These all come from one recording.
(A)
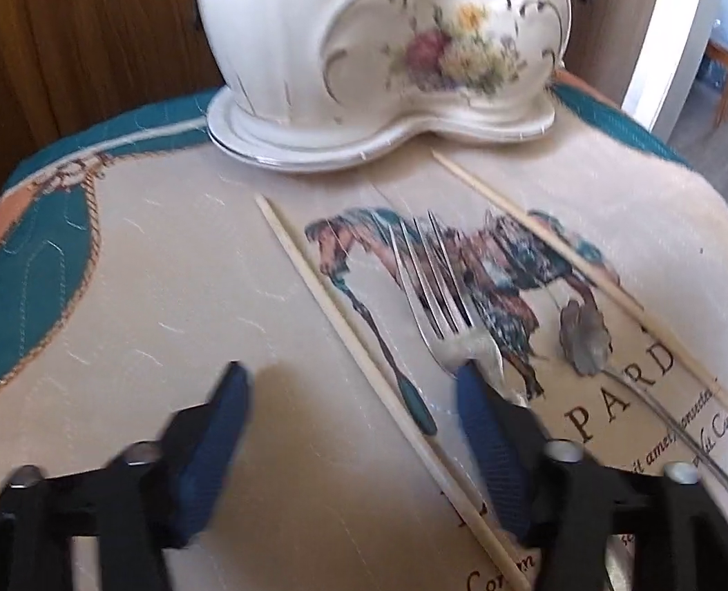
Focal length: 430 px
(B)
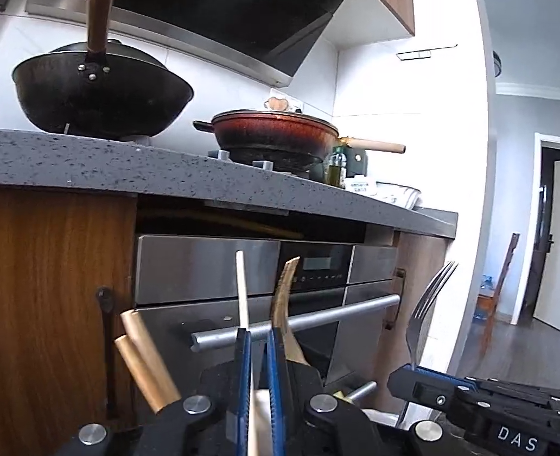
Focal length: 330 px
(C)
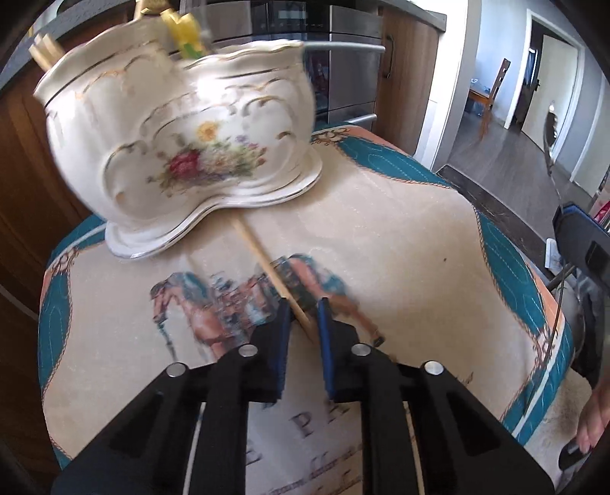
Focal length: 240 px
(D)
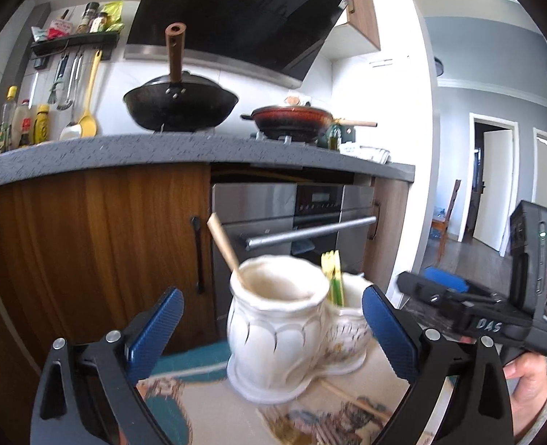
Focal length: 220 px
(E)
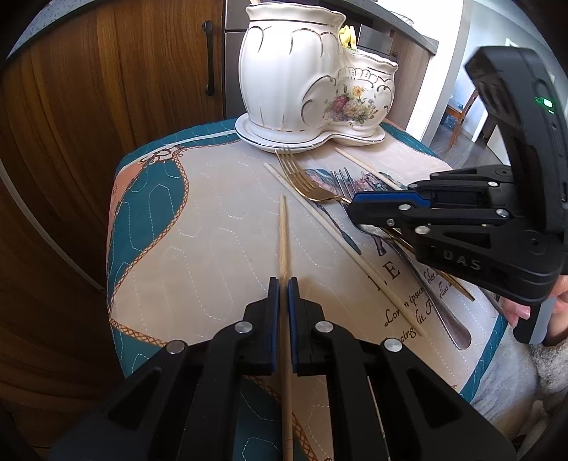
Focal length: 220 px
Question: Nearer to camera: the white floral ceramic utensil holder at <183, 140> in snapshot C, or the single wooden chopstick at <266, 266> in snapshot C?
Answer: the white floral ceramic utensil holder

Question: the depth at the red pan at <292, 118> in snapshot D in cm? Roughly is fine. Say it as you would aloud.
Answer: seventy-one centimetres

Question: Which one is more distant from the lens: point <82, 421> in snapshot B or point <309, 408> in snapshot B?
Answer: point <82, 421> in snapshot B

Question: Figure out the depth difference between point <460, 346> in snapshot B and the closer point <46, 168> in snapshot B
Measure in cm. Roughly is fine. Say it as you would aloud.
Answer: eighty-eight centimetres

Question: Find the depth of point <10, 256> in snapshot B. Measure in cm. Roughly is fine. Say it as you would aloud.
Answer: twenty-two centimetres

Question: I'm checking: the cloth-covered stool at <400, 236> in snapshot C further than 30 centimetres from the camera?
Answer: no

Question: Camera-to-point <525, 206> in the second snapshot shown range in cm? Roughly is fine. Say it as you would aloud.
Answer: two hundred seventy-nine centimetres

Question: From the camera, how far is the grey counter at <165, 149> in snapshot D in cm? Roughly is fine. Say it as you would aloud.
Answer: twenty-nine centimetres

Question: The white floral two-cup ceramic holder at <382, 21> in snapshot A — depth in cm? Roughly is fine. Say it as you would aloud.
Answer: twelve centimetres

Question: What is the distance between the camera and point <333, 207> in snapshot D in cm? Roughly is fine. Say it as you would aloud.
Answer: sixty-one centimetres

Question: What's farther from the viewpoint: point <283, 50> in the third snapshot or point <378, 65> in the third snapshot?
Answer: point <378, 65> in the third snapshot

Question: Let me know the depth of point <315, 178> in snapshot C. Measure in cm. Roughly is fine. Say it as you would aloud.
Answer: sixteen centimetres

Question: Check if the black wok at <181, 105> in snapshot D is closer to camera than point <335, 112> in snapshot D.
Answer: yes

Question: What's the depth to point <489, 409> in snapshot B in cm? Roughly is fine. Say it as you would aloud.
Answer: eleven centimetres

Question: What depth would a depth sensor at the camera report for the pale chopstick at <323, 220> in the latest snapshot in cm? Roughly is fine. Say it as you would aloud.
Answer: seventeen centimetres

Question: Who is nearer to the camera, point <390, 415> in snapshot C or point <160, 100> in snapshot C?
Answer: point <390, 415> in snapshot C

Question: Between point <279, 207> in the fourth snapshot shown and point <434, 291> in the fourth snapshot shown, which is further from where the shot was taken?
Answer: point <279, 207> in the fourth snapshot shown

